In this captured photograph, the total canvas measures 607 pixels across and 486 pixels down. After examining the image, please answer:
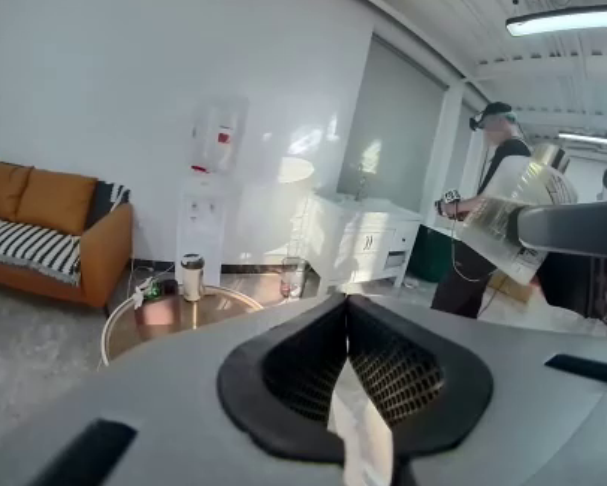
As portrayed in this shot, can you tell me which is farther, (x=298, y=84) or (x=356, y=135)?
(x=356, y=135)

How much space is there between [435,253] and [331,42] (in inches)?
93.95

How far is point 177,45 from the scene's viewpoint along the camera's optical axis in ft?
3.527

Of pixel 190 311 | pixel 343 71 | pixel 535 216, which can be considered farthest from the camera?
pixel 343 71

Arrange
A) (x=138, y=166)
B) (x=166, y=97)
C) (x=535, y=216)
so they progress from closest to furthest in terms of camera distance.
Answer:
(x=535, y=216), (x=166, y=97), (x=138, y=166)

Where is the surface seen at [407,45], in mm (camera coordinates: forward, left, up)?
(1646, -1084, 2104)

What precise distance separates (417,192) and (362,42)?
2.023 m

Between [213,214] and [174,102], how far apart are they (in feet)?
2.671

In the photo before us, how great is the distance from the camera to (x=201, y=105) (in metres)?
1.170

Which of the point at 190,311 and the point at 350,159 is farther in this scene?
the point at 350,159

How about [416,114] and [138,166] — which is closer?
[138,166]

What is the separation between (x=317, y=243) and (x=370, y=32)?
2.050m

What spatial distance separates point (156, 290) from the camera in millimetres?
735

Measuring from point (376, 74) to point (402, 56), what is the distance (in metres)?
0.524

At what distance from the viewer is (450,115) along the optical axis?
2330mm

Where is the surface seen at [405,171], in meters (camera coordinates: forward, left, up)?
(2.503, -1.271, 0.859)

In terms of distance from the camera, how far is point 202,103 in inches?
45.93

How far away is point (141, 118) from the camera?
122.8 centimetres

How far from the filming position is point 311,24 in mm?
1273

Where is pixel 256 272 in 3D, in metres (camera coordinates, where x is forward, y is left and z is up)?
(2.080, 0.419, -0.271)

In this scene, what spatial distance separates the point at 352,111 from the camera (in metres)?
1.749

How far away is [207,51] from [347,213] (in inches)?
60.53

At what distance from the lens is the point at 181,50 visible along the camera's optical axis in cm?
110.1
